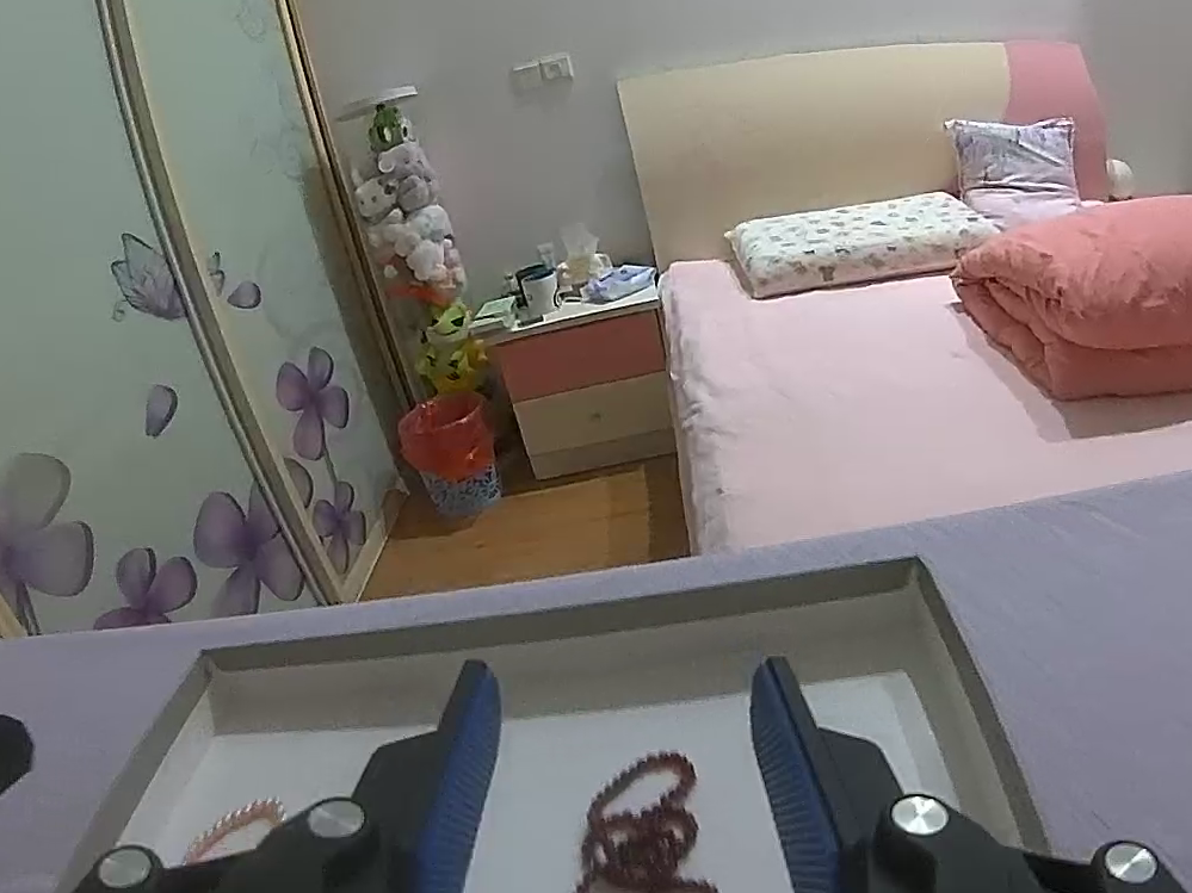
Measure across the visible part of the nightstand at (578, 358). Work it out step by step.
Real size ≈ 46.0 cm
Edge pixels: (567, 300), (600, 467)
Size in the image = √((600 − 567)² + (467 − 300)²) = 170 px
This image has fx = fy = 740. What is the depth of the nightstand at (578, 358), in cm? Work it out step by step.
Distance from the camera = focal length × real size ÷ size in the image = 740 × 46.0 ÷ 170 = 200.2 cm
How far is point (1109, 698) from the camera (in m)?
0.210
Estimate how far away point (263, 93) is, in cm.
154.5
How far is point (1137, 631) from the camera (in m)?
0.230
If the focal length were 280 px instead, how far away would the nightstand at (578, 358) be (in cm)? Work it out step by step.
Distance from the camera = focal length × real size ÷ size in the image = 280 × 46.0 ÷ 170 = 75.8 cm
